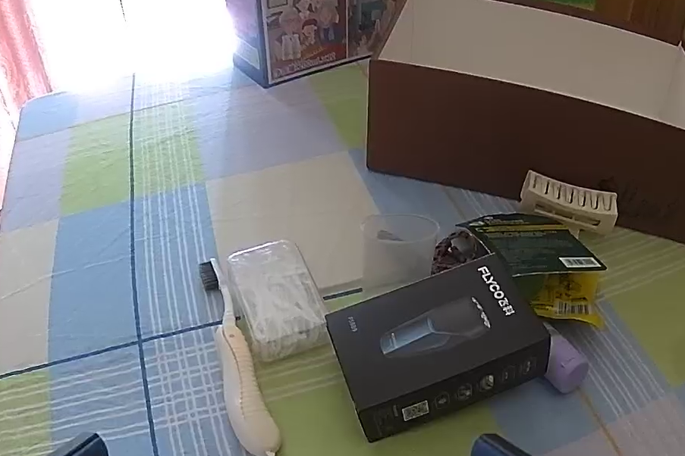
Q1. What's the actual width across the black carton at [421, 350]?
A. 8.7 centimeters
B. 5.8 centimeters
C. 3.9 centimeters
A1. A.

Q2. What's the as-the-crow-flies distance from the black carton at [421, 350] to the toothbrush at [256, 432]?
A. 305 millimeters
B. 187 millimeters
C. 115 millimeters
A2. C.

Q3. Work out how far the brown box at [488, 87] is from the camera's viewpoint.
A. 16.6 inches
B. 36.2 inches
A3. A.

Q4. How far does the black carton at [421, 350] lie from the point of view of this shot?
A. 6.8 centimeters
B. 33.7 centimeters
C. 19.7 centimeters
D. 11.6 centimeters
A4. B.

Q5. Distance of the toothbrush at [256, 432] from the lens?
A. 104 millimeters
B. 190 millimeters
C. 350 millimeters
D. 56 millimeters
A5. C.

